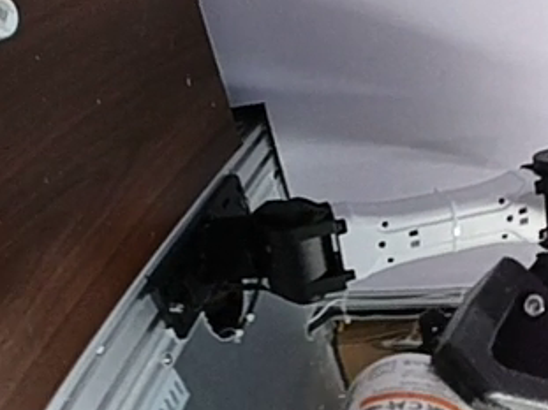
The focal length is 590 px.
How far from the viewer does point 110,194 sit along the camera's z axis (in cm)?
47.7

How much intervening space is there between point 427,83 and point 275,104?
0.612 feet

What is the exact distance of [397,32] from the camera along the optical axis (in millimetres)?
629

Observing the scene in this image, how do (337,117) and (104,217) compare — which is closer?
(104,217)

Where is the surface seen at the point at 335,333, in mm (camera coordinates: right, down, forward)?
(94, 200, 906)

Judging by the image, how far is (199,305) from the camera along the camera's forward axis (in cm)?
55.9

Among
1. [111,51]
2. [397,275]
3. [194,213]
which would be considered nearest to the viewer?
[111,51]

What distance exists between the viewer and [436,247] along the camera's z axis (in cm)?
51.4

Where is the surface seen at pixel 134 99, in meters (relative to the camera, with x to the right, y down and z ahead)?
(-0.125, -0.093, 0.514)

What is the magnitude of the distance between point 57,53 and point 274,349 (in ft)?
1.464

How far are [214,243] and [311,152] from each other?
0.229 meters

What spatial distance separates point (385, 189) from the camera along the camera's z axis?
2.398 ft

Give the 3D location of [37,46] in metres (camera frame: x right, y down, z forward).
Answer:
(-0.176, -0.115, 0.406)

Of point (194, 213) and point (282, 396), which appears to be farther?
point (282, 396)

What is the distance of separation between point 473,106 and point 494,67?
0.053 metres

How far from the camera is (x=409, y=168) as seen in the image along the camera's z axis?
27.91 inches

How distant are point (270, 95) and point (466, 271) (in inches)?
13.73

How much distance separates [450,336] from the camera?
11.6 cm

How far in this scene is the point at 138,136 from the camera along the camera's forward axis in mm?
518

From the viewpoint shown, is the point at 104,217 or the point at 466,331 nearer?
the point at 466,331

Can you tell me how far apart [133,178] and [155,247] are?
0.217 ft

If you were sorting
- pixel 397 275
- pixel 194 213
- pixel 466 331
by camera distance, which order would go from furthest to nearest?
pixel 397 275 > pixel 194 213 > pixel 466 331

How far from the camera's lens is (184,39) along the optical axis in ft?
1.936
